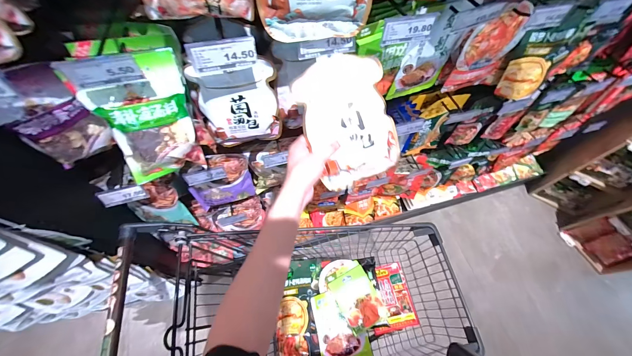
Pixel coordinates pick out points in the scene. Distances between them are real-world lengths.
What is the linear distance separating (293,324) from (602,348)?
1544 millimetres

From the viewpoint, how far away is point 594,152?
1345 mm

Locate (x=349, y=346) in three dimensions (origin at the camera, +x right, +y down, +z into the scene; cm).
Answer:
(11.4, 56.6, 89.4)

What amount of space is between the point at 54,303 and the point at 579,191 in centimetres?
241.4

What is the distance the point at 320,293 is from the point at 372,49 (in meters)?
0.807

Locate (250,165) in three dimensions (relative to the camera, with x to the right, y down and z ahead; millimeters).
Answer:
(-200, -37, 808)

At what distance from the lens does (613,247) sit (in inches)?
57.35

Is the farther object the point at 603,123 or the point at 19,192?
the point at 603,123

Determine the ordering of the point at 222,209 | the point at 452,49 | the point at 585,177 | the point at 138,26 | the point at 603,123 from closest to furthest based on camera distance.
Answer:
the point at 138,26 < the point at 452,49 < the point at 222,209 < the point at 603,123 < the point at 585,177

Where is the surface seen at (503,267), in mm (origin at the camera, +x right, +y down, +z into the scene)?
(1023, 489, 1446)

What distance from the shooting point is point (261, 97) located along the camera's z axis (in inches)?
21.10

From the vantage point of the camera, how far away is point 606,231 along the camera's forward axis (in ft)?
4.726

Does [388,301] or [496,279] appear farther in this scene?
[496,279]

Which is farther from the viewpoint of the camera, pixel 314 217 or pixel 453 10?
pixel 314 217

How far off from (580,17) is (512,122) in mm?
473

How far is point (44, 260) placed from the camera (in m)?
0.499

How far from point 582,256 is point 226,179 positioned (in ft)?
6.367

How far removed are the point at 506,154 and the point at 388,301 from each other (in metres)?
0.936

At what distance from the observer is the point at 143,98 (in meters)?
0.454

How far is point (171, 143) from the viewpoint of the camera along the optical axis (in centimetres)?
50.6

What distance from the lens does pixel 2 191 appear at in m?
0.476

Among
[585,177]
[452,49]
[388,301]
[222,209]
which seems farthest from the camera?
[585,177]

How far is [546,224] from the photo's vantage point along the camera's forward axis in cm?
159.7
